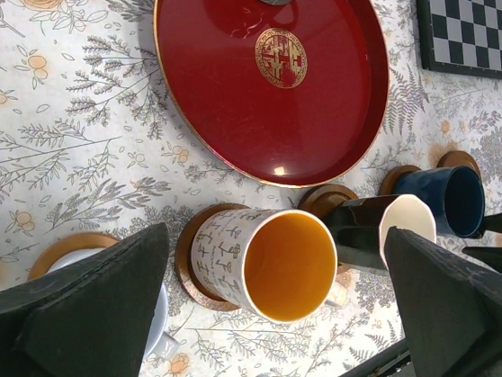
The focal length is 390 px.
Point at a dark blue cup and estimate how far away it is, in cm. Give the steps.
Location: (447, 187)
Edge pixels: (420, 170), (481, 223)
Apparent span = sqrt((481 - 420)^2 + (223 - 170)^2) = 81 px
Actual span ≈ 10.0 cm
Distance from the camera = focal length * actual span / apparent span = 390 * 10.0 / 81 = 48.1 cm
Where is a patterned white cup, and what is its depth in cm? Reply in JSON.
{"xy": [264, 253], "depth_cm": 38.3}
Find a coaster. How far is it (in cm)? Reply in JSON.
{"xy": [81, 241], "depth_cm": 33.0}
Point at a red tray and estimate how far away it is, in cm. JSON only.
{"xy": [274, 68], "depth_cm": 44.1}
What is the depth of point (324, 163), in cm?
46.8
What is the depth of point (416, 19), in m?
0.582
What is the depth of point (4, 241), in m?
0.306
